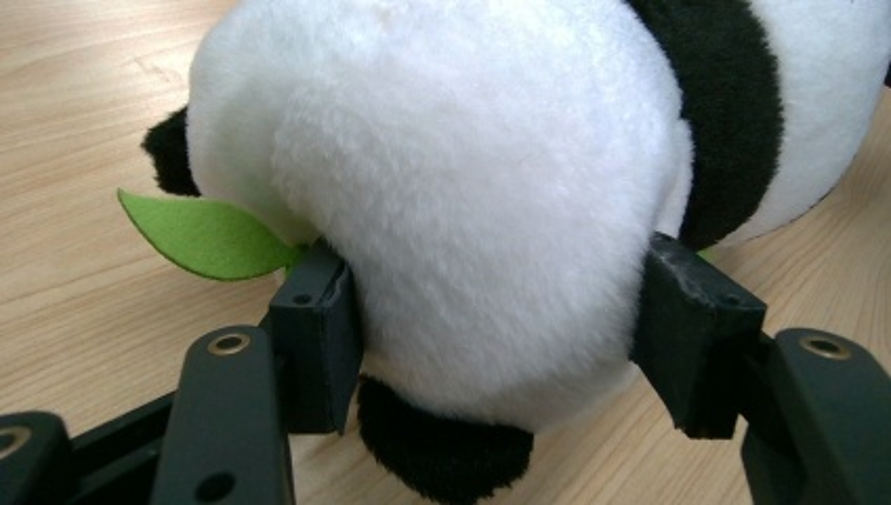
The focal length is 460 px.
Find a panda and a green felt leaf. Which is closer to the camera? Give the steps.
Panda: at (473, 190), depth ≈ 9.3 cm
Green felt leaf: at (202, 234), depth ≈ 11.7 cm
Comparison: 9.3 < 11.7
Closer to the camera: panda
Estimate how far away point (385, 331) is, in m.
0.091
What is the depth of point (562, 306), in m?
0.092
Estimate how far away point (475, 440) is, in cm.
10.6
